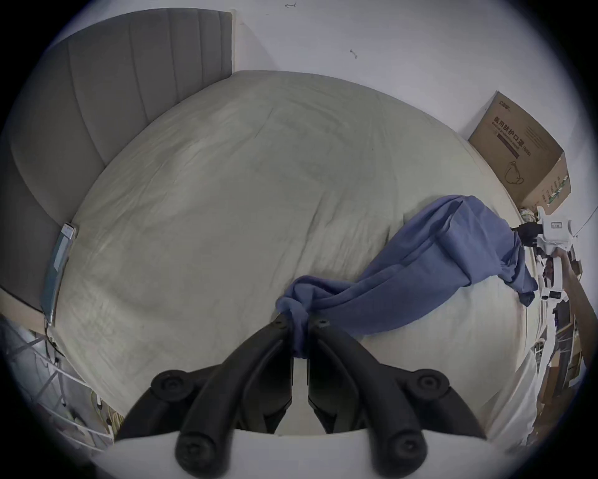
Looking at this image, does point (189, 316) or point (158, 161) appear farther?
point (158, 161)

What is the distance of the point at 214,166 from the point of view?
20.1 centimetres

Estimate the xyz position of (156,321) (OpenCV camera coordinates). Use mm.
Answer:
(-124, 70, 110)

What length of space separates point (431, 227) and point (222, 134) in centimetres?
33.6

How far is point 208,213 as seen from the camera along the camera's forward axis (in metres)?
0.166

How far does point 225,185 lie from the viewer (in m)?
0.186

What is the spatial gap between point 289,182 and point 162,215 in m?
0.151

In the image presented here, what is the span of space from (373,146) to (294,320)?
1.014 feet

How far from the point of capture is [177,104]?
0.331 m

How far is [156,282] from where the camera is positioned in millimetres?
126

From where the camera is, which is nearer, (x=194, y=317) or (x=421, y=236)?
(x=194, y=317)

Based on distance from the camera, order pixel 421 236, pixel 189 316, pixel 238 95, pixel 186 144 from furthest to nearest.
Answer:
pixel 238 95 → pixel 186 144 → pixel 421 236 → pixel 189 316

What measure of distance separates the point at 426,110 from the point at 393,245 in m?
1.083

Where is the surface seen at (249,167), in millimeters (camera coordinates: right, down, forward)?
(-62, -91, 204)

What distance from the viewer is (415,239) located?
6.88 inches

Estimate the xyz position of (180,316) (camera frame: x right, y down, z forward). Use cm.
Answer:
(-9.8, 6.4, 11.7)

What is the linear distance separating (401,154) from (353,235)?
0.241m

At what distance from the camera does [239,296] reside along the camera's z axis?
5.25 inches

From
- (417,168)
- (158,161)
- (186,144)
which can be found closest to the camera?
(158,161)

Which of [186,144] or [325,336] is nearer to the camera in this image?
[325,336]

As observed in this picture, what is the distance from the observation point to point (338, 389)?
5.5 cm

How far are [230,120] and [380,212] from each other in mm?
302

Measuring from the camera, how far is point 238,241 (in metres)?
0.156
